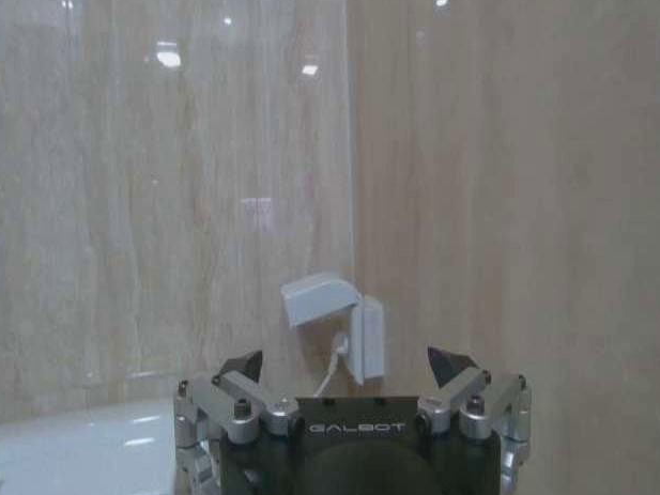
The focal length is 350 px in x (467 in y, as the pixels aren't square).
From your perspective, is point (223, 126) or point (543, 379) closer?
point (543, 379)

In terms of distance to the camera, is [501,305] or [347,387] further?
[347,387]

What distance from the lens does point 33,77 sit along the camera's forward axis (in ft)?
1.647

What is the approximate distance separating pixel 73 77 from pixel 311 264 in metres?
0.409

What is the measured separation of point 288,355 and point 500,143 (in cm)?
38.9

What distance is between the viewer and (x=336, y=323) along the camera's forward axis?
0.551 meters

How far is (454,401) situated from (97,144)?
22.35 inches

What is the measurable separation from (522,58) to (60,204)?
0.580 metres

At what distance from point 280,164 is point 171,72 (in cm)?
19.7

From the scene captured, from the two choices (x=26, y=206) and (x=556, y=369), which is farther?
(x=26, y=206)

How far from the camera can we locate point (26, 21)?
50.7 centimetres

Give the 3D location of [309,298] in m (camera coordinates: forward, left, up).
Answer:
(0.495, 0.028, -0.056)

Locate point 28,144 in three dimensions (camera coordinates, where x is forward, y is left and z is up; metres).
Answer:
(0.493, 0.427, 0.109)

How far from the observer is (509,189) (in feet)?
0.806

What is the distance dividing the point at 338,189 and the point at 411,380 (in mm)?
262

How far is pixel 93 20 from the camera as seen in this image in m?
0.525

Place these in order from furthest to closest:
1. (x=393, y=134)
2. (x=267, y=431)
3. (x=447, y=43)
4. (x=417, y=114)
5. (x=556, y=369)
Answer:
(x=393, y=134), (x=417, y=114), (x=447, y=43), (x=556, y=369), (x=267, y=431)

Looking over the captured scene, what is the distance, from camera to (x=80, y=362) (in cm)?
48.5

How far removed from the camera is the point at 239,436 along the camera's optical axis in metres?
0.114

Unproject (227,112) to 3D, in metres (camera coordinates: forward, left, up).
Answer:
(0.553, 0.162, 0.159)

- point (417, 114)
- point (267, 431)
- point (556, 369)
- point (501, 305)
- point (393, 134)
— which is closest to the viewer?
point (267, 431)

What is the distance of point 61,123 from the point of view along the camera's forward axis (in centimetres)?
50.4

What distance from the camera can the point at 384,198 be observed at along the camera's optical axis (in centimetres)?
49.0
